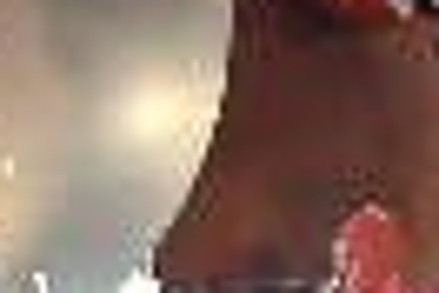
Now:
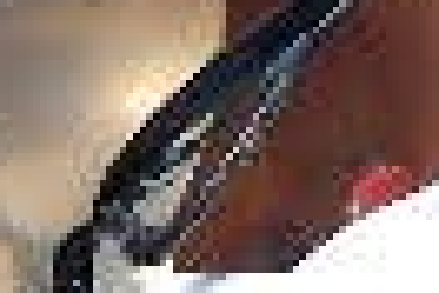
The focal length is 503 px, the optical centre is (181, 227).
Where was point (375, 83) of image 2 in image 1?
[377, 125]
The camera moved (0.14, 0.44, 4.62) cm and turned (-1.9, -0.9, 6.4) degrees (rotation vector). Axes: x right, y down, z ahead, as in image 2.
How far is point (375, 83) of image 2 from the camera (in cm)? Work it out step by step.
Same point in image 1: (377, 125)
Lens distortion: too large to triangulate
Estimated depth ≈ 231.8 cm
